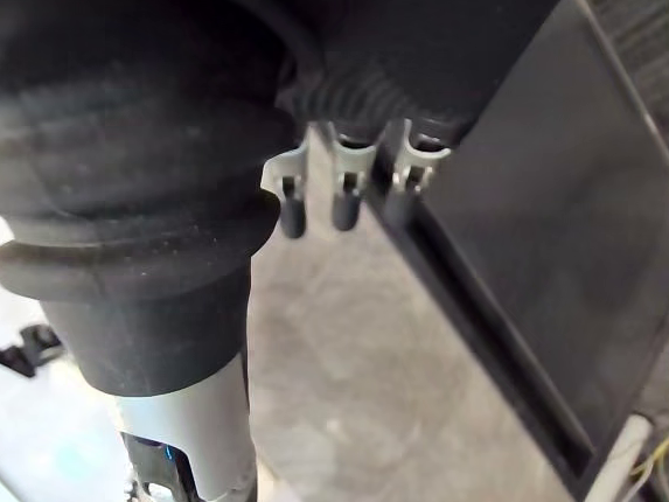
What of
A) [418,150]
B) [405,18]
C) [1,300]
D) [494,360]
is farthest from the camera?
[1,300]

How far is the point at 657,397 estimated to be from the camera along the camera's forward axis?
0.786 metres

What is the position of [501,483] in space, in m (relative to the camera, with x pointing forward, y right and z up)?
(0.264, 0.129, -0.181)

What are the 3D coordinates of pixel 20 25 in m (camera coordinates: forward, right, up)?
(0.037, -0.035, 0.025)

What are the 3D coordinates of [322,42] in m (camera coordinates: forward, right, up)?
(0.065, -0.002, 0.037)

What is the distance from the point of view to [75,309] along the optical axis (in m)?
0.053

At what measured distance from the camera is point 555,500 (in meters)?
0.283

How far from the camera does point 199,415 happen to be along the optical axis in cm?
6.8

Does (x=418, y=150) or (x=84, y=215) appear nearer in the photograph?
(x=84, y=215)

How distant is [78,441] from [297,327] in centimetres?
52.7

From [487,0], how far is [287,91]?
4.0cm

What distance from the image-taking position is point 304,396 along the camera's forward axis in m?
0.215

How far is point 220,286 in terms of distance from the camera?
0.060 metres

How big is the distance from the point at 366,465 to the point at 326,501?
0.033 metres

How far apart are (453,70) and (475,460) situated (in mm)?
278

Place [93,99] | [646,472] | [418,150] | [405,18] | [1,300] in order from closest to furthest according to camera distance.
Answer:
[93,99]
[405,18]
[418,150]
[1,300]
[646,472]

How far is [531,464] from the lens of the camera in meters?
0.280

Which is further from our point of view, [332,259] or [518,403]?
[518,403]

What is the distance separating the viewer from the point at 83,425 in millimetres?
511

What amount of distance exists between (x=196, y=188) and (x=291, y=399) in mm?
191

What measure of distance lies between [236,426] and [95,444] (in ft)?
2.029

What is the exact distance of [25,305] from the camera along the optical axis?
51.9 centimetres

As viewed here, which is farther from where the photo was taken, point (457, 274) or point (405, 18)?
point (457, 274)
